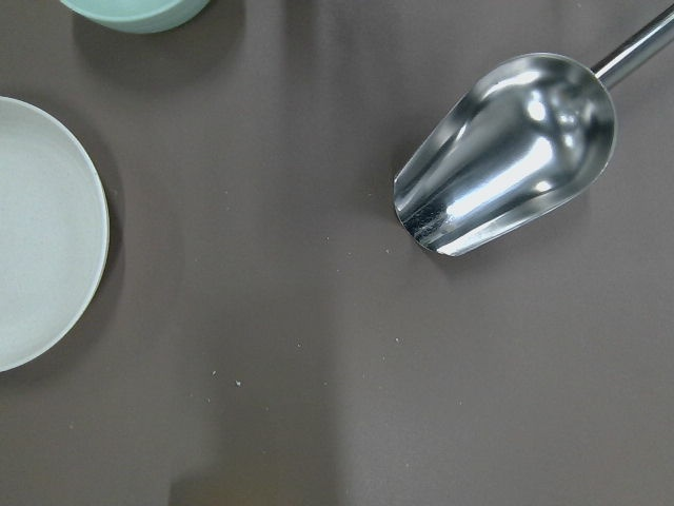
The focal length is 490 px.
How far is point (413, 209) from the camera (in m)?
0.34
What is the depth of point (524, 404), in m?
0.34
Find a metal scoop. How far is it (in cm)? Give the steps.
Position in the image: (506, 170)
Edges: (506, 61), (581, 191)
Apparent size = sqrt((581 - 506)^2 + (191 - 61)^2) = 150 px
Physical size ≈ 9.5 cm
Depth = focal length * physical size / apparent size = 490 * 9.5 / 150 = 31.0 cm
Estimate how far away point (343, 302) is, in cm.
34.8
